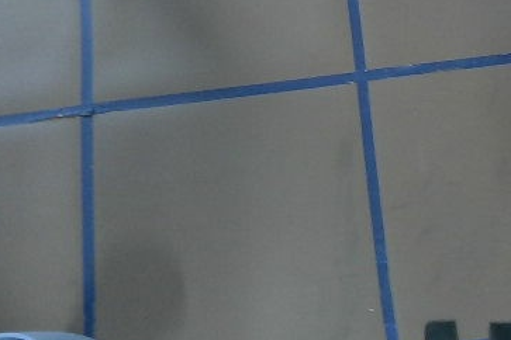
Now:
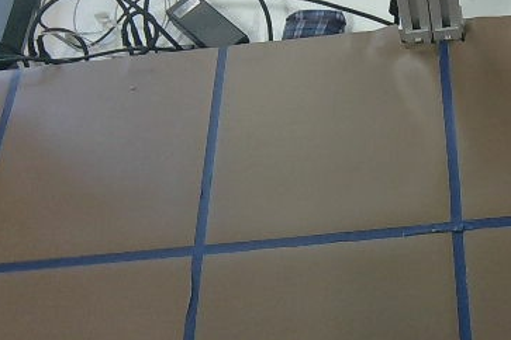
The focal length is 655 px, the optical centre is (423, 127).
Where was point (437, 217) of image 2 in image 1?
[65, 100]
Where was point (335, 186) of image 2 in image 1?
out of view
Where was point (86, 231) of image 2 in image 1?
out of view
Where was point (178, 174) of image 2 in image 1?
out of view
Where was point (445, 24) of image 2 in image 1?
out of view
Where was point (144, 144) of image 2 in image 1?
out of view
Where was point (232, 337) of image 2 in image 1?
out of view
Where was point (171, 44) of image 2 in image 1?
out of view
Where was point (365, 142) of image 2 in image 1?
out of view
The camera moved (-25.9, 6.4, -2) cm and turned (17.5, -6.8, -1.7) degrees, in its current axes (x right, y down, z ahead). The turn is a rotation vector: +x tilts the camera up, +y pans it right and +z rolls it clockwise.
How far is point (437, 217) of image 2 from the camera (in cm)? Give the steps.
Match in image 1: (65, 100)
Lens distortion: small
With the camera's turn undone = (65, 100) rotated by (-17.5, 6.8, 1.7) degrees = (149, 291)
Shift in x = 149 - 437 = -288 px
Pixels from centre = 149 - 423 = -274 px
Depth = (focal length * move right - pixels from centre * move ahead) / shift = (655 * (-25.9) - (-274) * (-2)) / (-288) = (-16964.5 - 548) / (-288) = -17512.5 / (-288) = 60.8 cm
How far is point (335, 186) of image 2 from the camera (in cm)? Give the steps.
Match in image 1: out of view, so can't triangulate
Estimated depth ~ 63.8 cm
